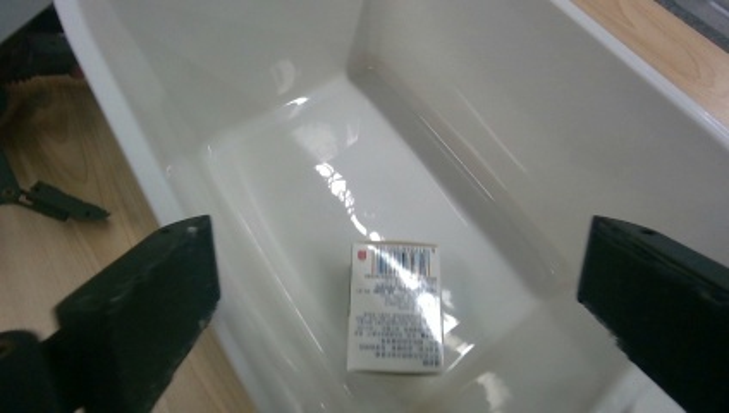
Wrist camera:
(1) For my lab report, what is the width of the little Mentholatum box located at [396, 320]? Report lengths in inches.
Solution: 1.6 in.
